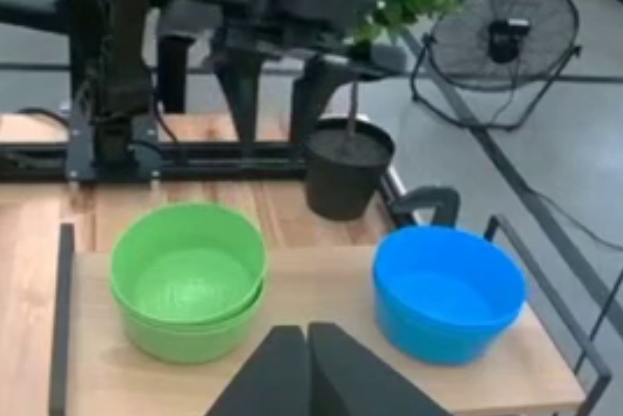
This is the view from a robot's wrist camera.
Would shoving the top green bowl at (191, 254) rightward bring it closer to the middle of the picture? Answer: yes
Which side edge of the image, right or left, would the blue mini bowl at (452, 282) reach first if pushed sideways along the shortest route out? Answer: right
